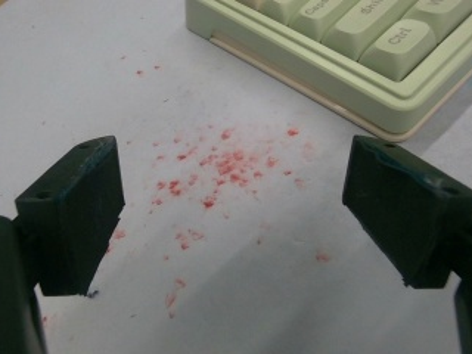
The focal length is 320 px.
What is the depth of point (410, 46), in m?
0.115
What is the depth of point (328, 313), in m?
0.109
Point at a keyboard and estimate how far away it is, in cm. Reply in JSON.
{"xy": [378, 56], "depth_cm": 11.9}
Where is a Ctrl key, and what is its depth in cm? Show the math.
Position in the image: (406, 42)
Opposite edges: (383, 33), (415, 64)
Span in pixels = √((415 - 383)² + (64 - 33)²) = 45 px
Real span ≈ 1.7 cm
Depth = focal length × real span / span in pixels = 320 × 1.7 / 45 = 12.1 cm
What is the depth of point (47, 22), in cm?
27.2
